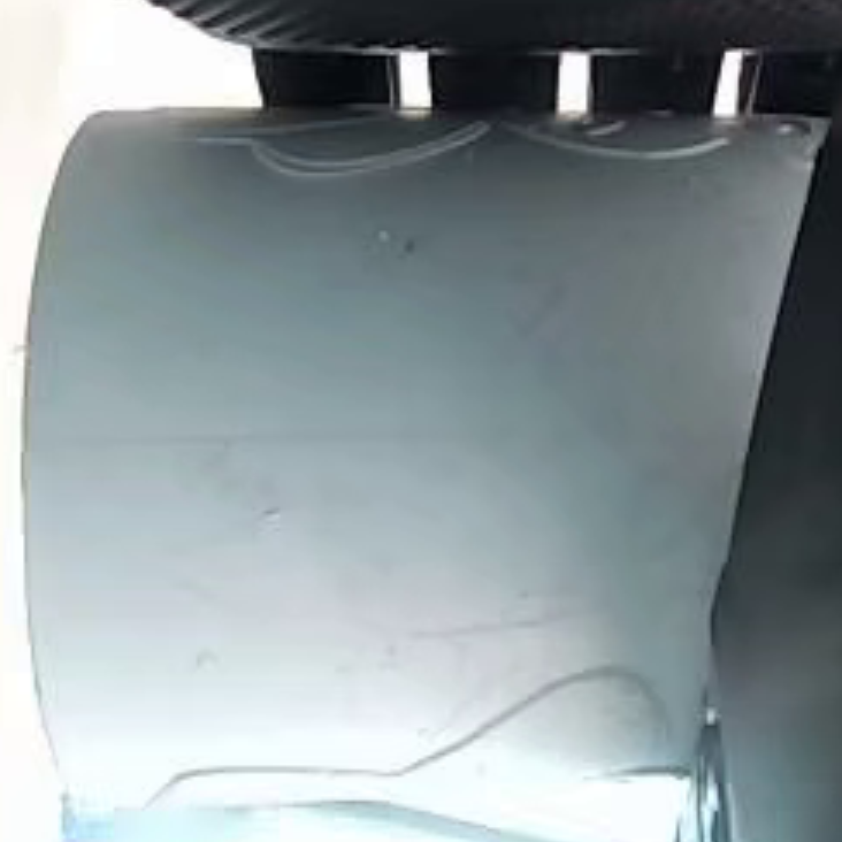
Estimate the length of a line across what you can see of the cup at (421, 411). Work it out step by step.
Physical size: about 5.2 cm
Endpoints: (421, 115), (421, 757)
Apparent size = 757 - 115 = 642 px
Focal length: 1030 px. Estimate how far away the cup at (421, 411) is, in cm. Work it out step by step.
Distance from the camera = focal length * physical size / apparent size = 1030 * 5.2 / 642 = 8.3 cm
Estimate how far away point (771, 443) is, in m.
0.069
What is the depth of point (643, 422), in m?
0.076
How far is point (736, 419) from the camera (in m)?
0.075
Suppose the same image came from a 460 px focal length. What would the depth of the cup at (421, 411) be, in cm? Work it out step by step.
Distance from the camera = focal length * physical size / apparent size = 460 * 5.2 / 642 = 3.7 cm
